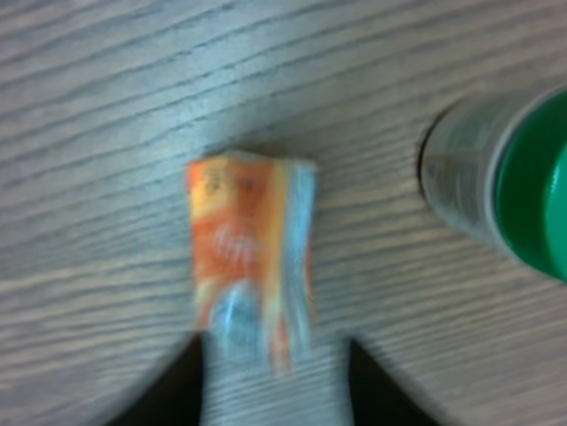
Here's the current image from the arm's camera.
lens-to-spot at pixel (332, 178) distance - 18.3 centimetres
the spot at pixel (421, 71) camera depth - 17.5 centimetres
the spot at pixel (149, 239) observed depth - 18.3 centimetres
